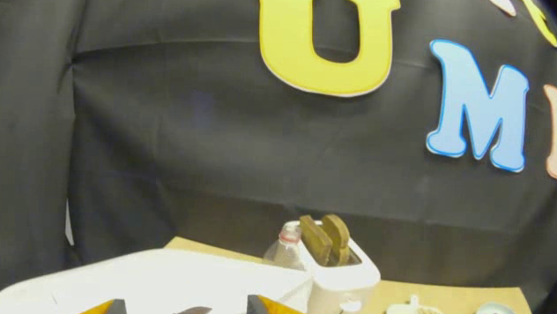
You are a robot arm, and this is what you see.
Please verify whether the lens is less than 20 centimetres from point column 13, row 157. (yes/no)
No
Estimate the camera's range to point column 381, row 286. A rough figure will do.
65 centimetres
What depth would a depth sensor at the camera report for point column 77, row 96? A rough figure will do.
63 centimetres
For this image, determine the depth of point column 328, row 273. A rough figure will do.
43 centimetres
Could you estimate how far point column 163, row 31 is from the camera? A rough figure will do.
60 centimetres
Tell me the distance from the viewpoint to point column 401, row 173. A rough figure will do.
64 centimetres
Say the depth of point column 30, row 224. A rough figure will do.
52 centimetres
